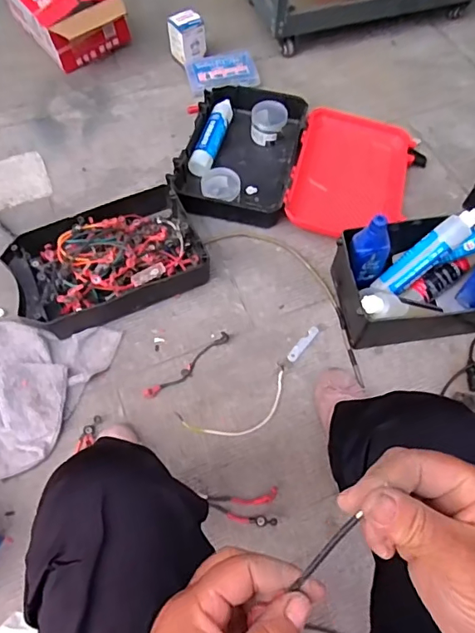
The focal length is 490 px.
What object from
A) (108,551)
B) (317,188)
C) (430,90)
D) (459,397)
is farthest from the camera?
(430,90)

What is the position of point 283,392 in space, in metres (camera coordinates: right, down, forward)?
(0.083, 0.138, 0.896)

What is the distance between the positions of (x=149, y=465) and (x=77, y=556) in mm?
84

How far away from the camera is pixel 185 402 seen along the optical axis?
88.7 centimetres

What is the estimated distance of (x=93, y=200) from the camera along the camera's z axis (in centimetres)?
109.0

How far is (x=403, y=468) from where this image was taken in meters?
0.25

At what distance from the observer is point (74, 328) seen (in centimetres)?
92.0

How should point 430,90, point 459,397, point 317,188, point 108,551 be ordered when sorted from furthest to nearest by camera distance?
point 430,90, point 317,188, point 459,397, point 108,551

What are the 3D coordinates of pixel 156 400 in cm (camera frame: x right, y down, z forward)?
(-14.5, 15.1, 88.4)

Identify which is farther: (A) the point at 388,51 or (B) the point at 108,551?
(A) the point at 388,51

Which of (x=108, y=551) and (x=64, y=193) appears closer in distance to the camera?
(x=108, y=551)

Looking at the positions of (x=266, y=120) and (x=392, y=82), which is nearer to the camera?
(x=266, y=120)

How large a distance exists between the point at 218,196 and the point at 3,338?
52.0 cm

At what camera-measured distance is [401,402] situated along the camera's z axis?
0.46 m

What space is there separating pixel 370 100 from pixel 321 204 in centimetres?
43.9

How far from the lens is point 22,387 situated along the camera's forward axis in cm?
84.5

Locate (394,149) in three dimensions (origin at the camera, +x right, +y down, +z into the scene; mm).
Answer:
(363, -384, 1141)

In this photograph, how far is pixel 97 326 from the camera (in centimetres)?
93.8

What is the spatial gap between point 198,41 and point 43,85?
415 mm

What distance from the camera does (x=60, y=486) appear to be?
38.3 cm

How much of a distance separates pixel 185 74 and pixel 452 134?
68.8cm

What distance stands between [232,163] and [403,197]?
1.286 ft

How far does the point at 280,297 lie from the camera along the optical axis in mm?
991
